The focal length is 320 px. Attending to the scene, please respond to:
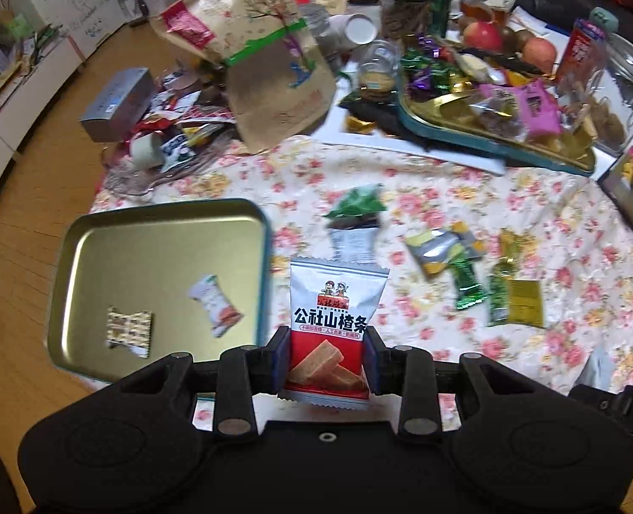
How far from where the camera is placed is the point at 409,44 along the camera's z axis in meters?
0.341

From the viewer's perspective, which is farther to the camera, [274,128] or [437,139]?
[274,128]

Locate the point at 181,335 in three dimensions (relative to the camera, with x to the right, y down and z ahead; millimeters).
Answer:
(-139, 80, 299)

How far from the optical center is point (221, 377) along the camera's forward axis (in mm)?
82

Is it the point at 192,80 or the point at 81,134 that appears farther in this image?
the point at 81,134

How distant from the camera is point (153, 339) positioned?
301 mm

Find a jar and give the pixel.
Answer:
[623,94]

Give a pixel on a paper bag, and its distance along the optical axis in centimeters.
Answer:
(274,81), 32.6 centimeters

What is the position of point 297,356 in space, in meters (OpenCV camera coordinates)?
(-0.009, 0.048, 0.147)

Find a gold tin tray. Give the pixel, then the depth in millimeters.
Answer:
(113, 247), 349 millimeters

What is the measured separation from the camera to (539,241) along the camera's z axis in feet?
0.954

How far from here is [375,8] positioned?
0.470m

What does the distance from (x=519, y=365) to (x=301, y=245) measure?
251 mm

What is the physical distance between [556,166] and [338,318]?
350 mm

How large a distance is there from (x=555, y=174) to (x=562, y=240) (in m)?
0.084

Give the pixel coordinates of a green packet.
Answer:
[357,204]

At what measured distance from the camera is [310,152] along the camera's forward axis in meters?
0.336

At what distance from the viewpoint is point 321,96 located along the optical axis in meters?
0.365

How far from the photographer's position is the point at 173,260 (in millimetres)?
333

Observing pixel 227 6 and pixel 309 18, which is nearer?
pixel 227 6

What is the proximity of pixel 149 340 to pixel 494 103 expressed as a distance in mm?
455
